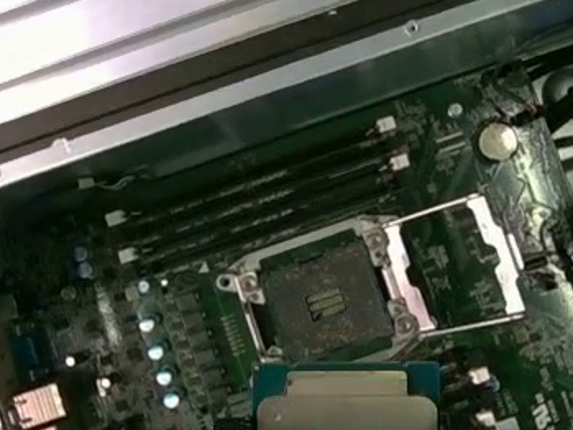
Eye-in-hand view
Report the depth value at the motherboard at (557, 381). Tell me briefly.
The motherboard at (557, 381) has a depth from the camera of 0.339 m.
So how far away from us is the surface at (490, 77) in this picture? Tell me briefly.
Looking through the camera, the surface at (490, 77) is about 0.342 m away.
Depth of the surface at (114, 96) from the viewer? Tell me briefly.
The z-distance from the camera to the surface at (114, 96) is 0.202 m.
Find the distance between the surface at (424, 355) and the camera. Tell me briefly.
The distance between the lens and the surface at (424, 355) is 0.341 m.
